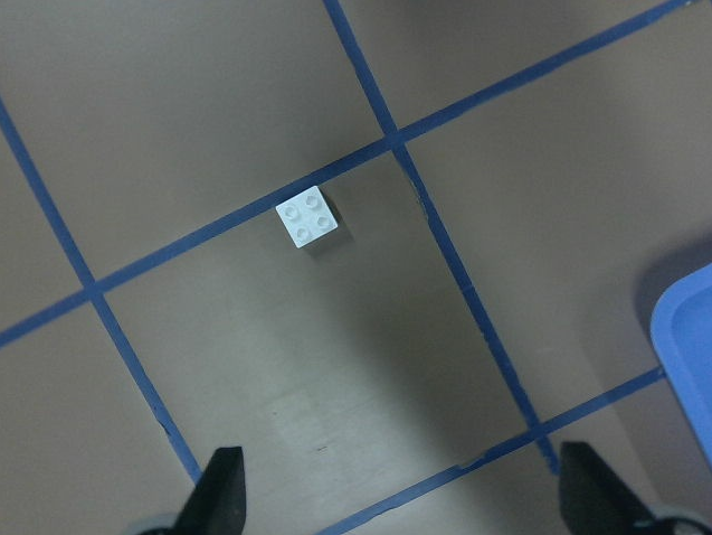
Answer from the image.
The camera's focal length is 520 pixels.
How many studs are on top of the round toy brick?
The brick isn't round but squarish, and it has four studs on top.
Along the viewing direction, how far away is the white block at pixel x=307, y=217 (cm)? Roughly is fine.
roughly 36 cm
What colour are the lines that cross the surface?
The lines are dark blue.
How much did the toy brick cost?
Can't tell from the photo.
